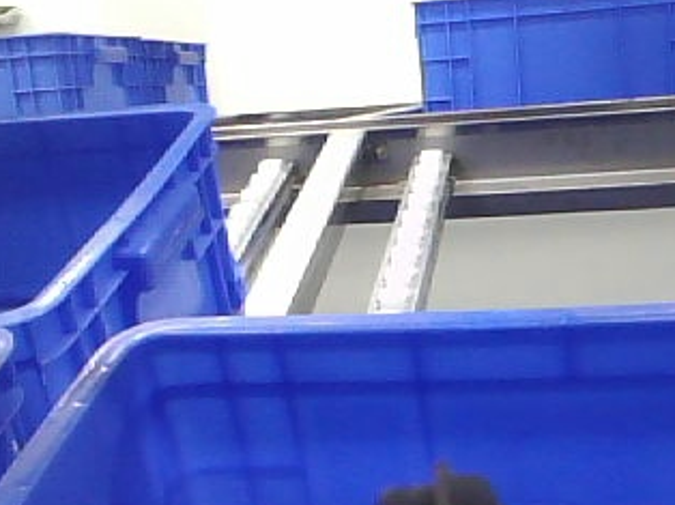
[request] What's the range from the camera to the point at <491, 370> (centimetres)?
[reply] 46.1 centimetres or so.
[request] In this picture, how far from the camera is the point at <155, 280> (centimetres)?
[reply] Somewhere near 64.0 centimetres.
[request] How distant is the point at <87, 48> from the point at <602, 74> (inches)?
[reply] Approximately 28.3 inches.
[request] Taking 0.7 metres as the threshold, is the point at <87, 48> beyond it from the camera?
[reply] Yes
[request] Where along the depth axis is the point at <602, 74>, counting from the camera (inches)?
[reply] 51.7 inches, roughly.
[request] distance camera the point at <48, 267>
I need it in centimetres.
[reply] Around 85.7 centimetres.
